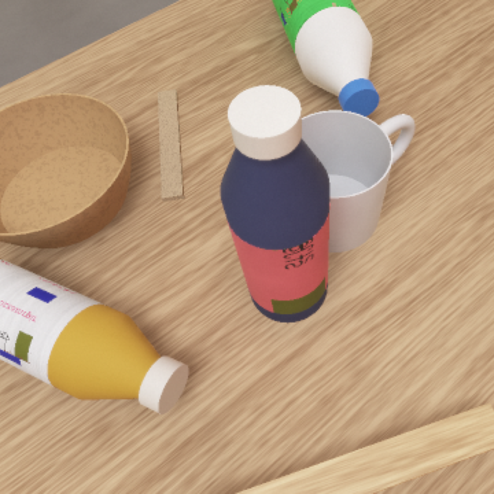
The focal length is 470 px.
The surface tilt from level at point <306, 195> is 66°.
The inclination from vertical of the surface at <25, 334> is 68°.
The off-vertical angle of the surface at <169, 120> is 90°.
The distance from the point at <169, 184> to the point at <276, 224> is 18.9 centimetres.
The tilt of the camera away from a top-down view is 32°.
